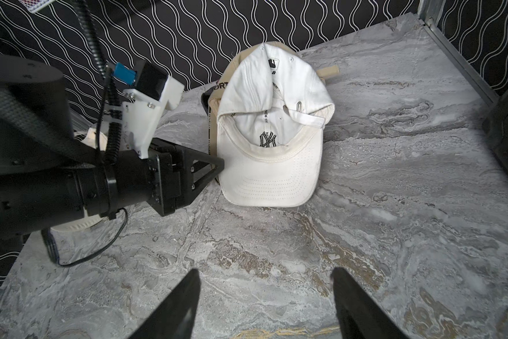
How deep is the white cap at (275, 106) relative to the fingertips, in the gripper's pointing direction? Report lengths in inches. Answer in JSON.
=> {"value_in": 12}
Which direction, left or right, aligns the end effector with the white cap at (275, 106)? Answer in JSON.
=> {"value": "right"}
